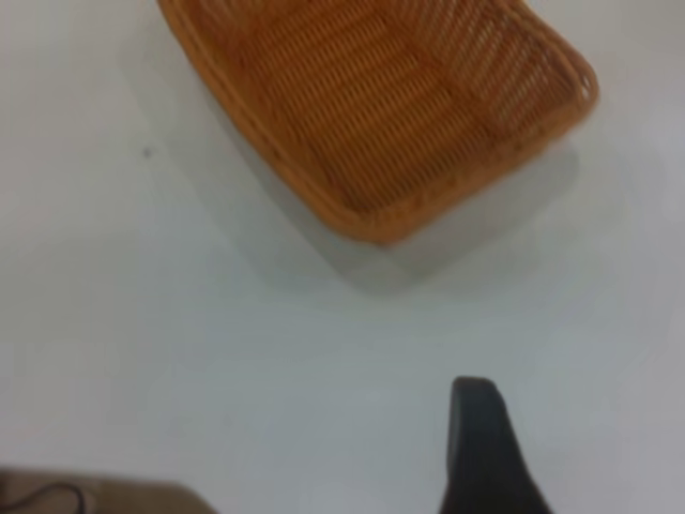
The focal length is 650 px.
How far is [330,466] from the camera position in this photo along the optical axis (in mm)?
404

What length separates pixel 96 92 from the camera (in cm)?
53.3

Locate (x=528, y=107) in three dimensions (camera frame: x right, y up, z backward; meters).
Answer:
(0.133, 0.108, -0.458)

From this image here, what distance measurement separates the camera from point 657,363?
41.4 cm

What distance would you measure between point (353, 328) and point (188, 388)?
116 millimetres

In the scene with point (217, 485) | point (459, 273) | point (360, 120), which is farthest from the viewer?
point (360, 120)

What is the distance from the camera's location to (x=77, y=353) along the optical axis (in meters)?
0.45

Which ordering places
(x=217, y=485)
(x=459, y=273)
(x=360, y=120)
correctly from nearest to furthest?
1. (x=217, y=485)
2. (x=459, y=273)
3. (x=360, y=120)

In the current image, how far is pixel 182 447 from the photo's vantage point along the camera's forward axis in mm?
415

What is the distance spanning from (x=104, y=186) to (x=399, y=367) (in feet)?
0.86

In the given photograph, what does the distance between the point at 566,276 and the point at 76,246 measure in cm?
34.8

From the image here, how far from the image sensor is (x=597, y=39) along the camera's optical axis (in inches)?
20.45

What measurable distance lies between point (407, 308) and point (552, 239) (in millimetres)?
113

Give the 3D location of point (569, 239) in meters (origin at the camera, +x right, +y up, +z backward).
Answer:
(0.161, 0.016, -0.453)

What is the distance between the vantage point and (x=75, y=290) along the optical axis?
18.29 inches

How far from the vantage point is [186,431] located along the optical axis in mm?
419

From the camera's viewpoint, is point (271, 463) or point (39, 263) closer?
point (271, 463)

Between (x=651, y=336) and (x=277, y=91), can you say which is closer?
(x=651, y=336)

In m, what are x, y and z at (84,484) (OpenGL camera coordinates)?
(-0.158, -0.139, -0.411)

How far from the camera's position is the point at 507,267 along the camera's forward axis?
448mm

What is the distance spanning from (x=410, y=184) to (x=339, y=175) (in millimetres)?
53

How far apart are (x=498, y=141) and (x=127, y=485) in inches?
13.63

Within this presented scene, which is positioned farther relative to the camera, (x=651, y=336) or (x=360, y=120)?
(x=360, y=120)
